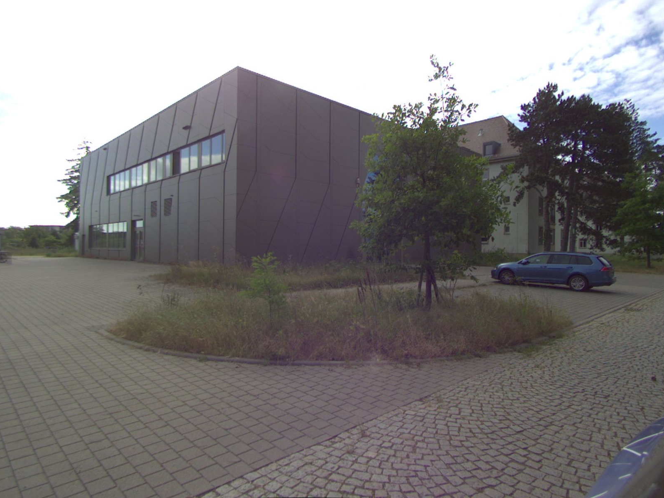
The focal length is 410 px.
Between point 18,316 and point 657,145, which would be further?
point 657,145

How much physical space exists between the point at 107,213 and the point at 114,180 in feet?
9.20

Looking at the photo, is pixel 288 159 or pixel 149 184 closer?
pixel 288 159

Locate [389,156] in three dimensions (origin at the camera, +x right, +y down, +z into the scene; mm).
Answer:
(1308, -2068, 9657)

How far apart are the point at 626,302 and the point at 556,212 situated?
46.8 metres

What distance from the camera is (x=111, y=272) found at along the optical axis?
1826 cm

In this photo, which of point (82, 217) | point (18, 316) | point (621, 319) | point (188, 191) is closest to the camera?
point (18, 316)

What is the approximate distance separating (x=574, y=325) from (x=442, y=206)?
3439 millimetres

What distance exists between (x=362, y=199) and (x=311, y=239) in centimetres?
1529

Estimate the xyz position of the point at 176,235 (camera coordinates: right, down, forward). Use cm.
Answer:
(-959, -83, 2477)

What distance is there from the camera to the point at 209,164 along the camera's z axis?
22.2 meters

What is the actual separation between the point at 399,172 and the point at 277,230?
13437 millimetres

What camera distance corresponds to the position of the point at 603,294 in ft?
49.5

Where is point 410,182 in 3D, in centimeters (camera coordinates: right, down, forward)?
(183, -150, 984)

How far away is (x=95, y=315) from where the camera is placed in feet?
26.7

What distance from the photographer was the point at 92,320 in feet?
24.9

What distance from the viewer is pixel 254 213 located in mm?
21054

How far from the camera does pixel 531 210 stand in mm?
48611

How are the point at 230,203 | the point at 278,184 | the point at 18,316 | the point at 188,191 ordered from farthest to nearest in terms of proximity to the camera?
1. the point at 188,191
2. the point at 278,184
3. the point at 230,203
4. the point at 18,316

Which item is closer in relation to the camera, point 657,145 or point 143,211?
point 143,211

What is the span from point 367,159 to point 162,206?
68.9ft

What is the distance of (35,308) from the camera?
29.4 ft

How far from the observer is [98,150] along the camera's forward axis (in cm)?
3645
